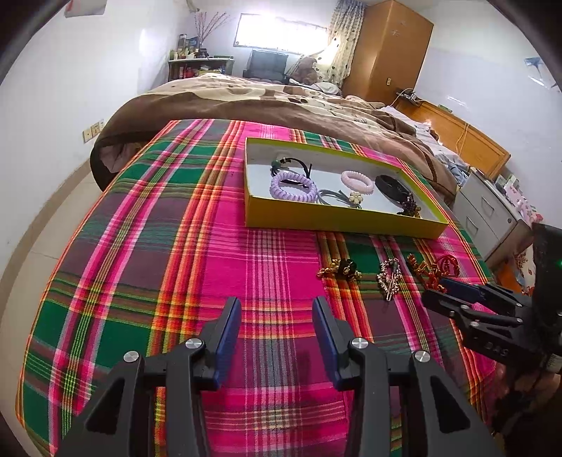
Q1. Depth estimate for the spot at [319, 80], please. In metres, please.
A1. About 2.163 m.

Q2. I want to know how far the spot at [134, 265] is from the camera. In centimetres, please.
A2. About 14.4 cm.

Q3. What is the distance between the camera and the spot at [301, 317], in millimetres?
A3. About 148 mm.

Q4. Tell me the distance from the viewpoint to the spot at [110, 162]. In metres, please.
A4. About 0.650 m.

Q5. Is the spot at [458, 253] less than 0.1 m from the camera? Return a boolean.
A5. False

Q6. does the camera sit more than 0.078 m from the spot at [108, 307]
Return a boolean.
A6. True

